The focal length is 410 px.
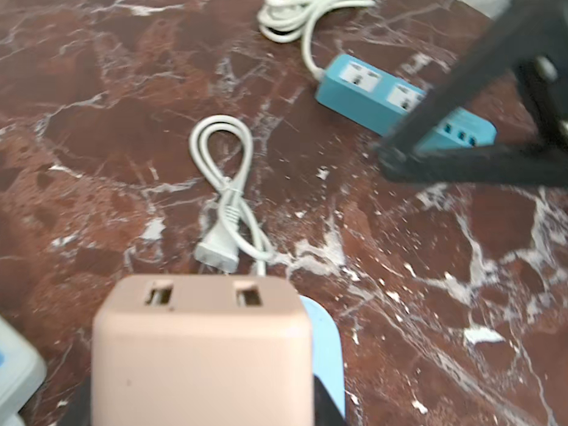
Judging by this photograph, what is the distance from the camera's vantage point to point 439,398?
295 mm

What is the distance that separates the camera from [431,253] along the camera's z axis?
0.356m

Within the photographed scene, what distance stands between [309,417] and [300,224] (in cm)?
26.4

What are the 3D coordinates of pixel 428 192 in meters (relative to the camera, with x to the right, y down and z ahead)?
(0.123, -0.020, 0.394)

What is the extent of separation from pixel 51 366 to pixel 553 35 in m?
0.284

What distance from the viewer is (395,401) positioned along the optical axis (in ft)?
0.938

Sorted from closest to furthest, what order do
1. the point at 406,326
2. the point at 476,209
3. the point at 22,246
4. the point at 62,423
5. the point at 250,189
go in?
1. the point at 62,423
2. the point at 22,246
3. the point at 406,326
4. the point at 250,189
5. the point at 476,209

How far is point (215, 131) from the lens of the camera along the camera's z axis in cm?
37.5

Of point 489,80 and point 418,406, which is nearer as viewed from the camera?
point 489,80

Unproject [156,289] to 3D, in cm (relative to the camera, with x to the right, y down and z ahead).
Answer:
(-2.6, 1.4, 8.1)

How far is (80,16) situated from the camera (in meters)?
0.426

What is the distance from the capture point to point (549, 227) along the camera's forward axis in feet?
1.323

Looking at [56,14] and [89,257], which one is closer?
[89,257]

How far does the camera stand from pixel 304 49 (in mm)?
454

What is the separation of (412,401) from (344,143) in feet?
0.683

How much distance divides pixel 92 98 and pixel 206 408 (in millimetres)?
362

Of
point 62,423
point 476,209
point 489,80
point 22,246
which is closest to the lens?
point 62,423

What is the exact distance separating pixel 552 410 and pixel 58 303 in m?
0.325

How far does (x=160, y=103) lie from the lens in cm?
38.0

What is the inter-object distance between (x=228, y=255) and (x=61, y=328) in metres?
0.117

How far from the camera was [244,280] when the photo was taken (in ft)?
0.294

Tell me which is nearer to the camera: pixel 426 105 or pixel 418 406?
pixel 426 105

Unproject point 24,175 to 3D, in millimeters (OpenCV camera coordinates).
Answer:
(-211, -28, 301)
